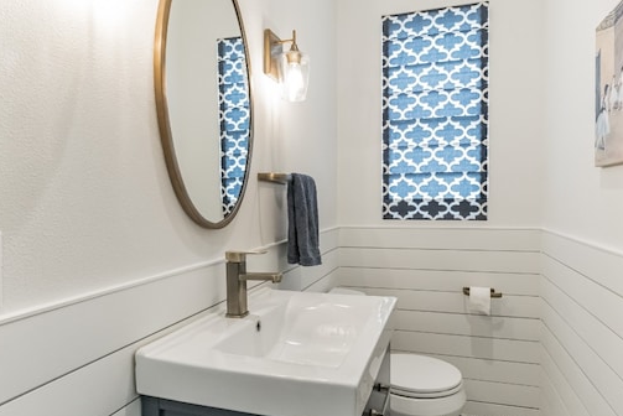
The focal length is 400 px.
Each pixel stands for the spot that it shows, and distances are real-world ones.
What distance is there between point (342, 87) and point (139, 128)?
185 cm

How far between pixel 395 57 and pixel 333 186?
89 cm

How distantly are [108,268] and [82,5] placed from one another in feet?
1.73

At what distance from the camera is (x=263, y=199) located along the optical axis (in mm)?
1592

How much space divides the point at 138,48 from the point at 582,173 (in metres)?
1.61

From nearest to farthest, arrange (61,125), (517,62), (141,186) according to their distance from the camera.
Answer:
(61,125), (141,186), (517,62)

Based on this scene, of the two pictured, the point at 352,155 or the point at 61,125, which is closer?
the point at 61,125

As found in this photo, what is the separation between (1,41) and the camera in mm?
668

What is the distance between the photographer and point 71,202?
0.79m

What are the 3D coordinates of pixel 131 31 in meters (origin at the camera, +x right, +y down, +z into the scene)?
(-0.41, -0.40, 0.94)

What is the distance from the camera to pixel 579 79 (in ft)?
5.29

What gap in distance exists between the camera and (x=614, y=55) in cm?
123

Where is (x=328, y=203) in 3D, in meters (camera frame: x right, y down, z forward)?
(0.11, -0.03, 2.42)

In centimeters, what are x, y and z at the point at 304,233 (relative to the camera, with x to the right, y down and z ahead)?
(-3, 11, 169)

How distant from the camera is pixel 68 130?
782mm

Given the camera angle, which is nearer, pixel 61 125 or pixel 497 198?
pixel 61 125

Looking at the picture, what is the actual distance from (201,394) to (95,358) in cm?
22

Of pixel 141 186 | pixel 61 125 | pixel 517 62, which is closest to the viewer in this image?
pixel 61 125

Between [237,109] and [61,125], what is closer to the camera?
[61,125]

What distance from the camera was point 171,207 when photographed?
1067 mm

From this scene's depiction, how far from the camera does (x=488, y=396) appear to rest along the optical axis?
232cm

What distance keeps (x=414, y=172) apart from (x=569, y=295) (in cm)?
107

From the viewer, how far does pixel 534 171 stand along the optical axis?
2.24 m
